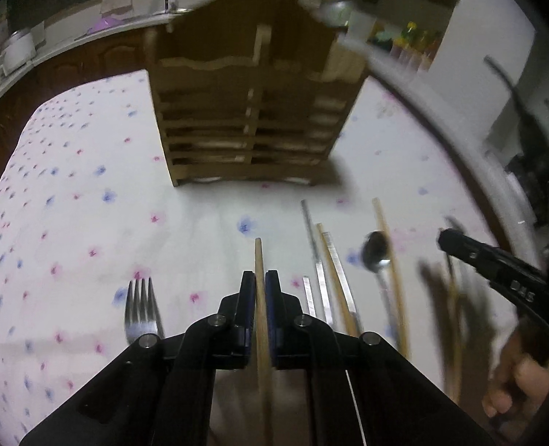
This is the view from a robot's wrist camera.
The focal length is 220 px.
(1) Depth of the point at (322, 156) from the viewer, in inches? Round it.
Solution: about 8 in
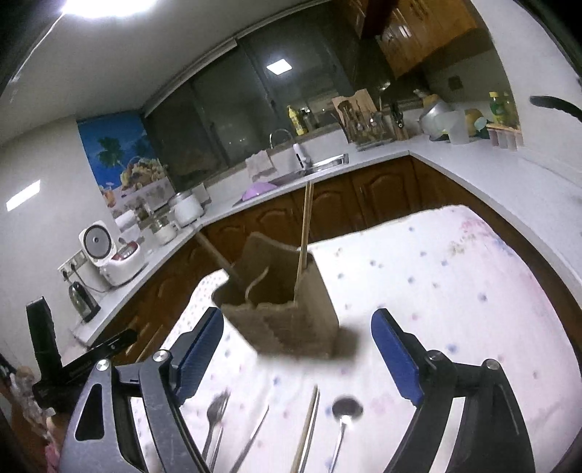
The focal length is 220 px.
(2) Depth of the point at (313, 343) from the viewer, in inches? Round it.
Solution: about 11 in
